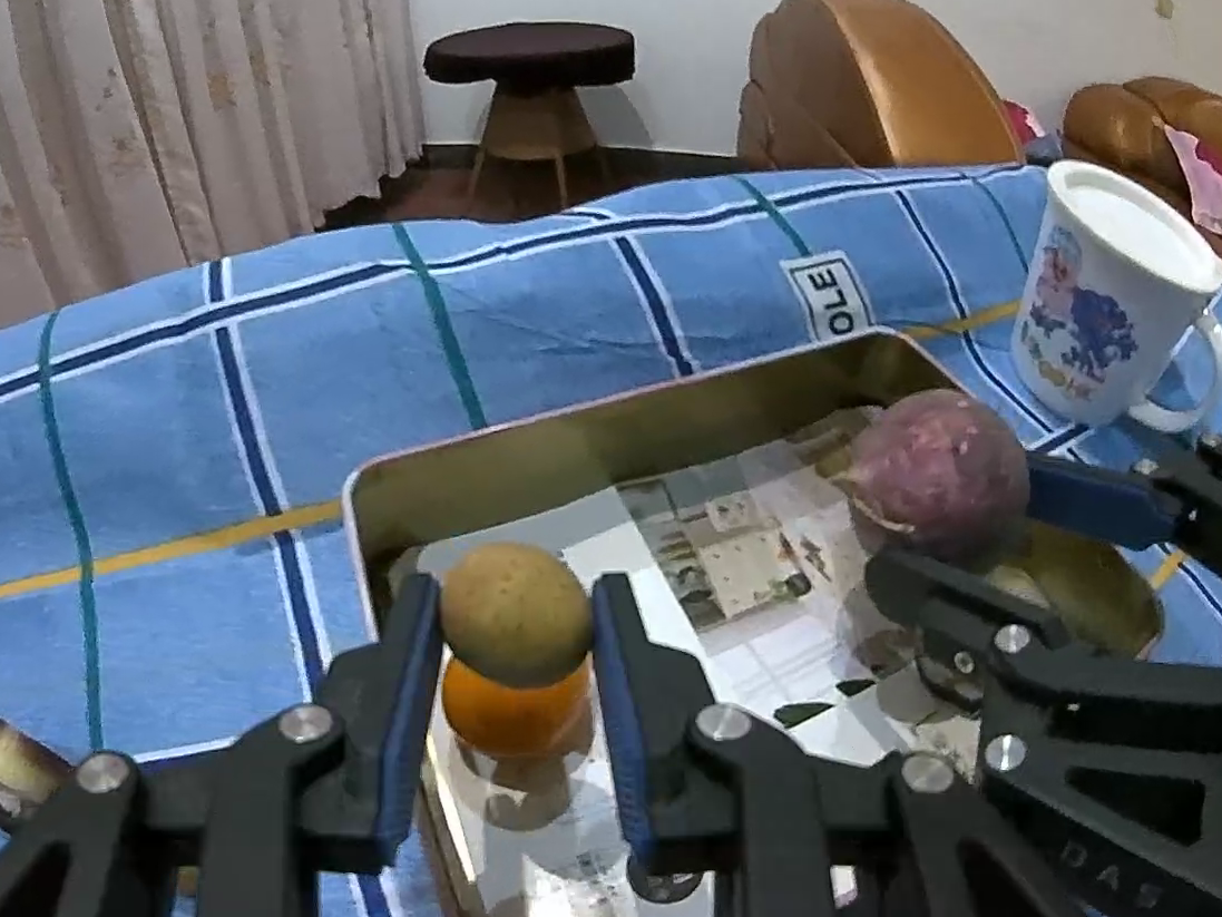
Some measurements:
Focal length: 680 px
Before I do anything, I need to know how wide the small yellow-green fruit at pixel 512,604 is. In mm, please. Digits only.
25
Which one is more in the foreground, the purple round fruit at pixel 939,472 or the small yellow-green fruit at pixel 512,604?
small yellow-green fruit
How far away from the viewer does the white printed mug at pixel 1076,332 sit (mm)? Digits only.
215
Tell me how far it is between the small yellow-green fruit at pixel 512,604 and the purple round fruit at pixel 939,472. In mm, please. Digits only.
96
